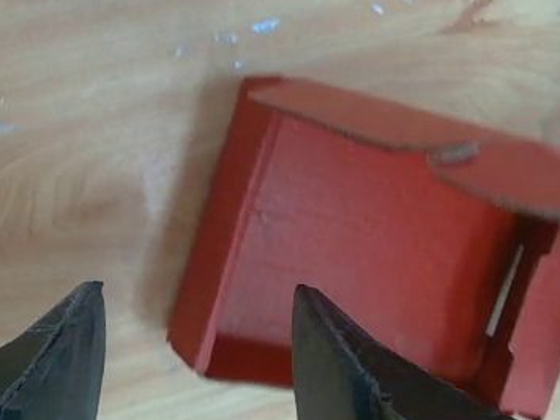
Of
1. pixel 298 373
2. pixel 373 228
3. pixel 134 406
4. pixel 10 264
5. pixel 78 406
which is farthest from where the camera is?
pixel 373 228

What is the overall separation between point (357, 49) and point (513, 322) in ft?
0.34

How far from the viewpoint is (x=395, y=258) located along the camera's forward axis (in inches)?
9.15

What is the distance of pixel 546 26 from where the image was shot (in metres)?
0.24

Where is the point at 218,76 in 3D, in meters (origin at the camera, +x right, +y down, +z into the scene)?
(-0.018, -0.037, 0.192)

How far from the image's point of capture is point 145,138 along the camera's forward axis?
0.19 m

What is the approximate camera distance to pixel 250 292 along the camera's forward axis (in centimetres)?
20.9

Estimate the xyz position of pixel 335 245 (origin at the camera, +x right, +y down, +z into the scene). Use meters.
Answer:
(0.017, 0.011, 0.220)

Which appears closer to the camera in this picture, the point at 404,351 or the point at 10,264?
the point at 10,264

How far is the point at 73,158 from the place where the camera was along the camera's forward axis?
17.8cm

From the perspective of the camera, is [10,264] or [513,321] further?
[513,321]

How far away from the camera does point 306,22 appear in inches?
7.93

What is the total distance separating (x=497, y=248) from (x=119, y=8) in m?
0.15

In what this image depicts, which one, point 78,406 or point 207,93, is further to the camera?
point 207,93

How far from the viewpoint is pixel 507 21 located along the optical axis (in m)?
0.23

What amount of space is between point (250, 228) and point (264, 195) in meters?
0.01

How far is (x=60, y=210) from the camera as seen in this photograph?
0.18 metres

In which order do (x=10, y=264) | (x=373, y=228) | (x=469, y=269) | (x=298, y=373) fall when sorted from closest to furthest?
(x=298, y=373) < (x=10, y=264) < (x=373, y=228) < (x=469, y=269)

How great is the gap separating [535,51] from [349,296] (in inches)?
4.15

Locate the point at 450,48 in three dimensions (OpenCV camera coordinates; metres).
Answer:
(0.054, -0.052, 0.227)

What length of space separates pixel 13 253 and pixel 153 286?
0.04 meters

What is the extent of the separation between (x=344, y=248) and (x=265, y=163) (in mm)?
50

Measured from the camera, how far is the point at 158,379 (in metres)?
0.20
